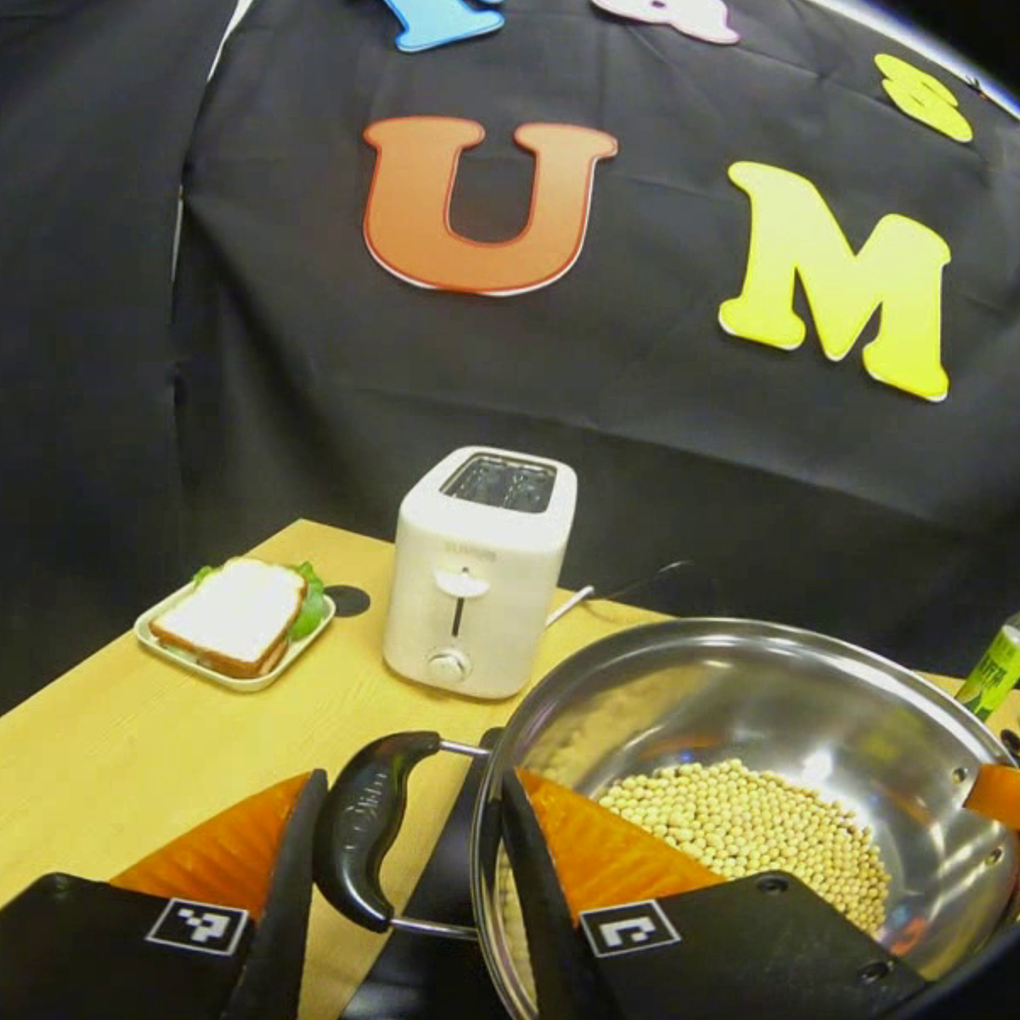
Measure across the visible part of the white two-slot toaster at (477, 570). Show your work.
Actual size ~ 11.7 cm
Edge pixels: (395, 551), (556, 589)
Size in pixels = sqrt((556 - 395)**2 + (589 - 551)**2) = 165 px
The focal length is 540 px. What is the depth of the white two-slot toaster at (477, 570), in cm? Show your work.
Distance from the camera = focal length * actual size / size in pixels = 540 * 11.7 / 165 = 38.3 cm
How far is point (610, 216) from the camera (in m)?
0.50
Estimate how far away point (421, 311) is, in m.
0.60
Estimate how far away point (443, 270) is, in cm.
57.4
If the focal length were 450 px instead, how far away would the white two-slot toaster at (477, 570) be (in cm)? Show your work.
Distance from the camera = focal length * actual size / size in pixels = 450 * 11.7 / 165 = 31.9 cm
